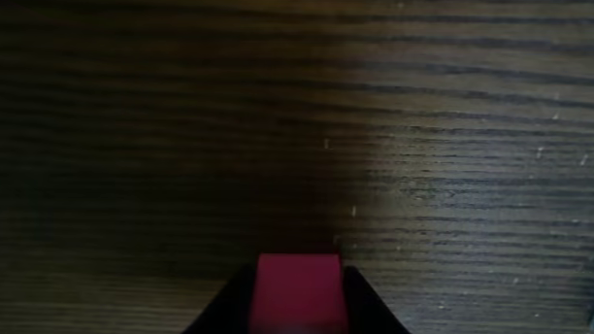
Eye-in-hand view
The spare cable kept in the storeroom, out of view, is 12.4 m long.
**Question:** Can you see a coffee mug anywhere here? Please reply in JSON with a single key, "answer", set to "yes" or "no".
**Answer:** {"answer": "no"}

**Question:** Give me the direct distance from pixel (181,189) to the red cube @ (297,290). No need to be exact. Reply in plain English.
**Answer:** Best guess: 2 inches.

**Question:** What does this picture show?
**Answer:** It shows a plain red block-like object between black gripper fingers, over a dark surface with a streaky wood grain and light falling on the right side.

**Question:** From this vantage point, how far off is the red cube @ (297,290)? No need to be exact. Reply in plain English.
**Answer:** Approximately 3 inches.

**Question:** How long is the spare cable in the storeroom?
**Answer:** 12.4 m

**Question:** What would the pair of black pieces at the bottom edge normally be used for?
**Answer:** They are normally used to grip and hold objects.

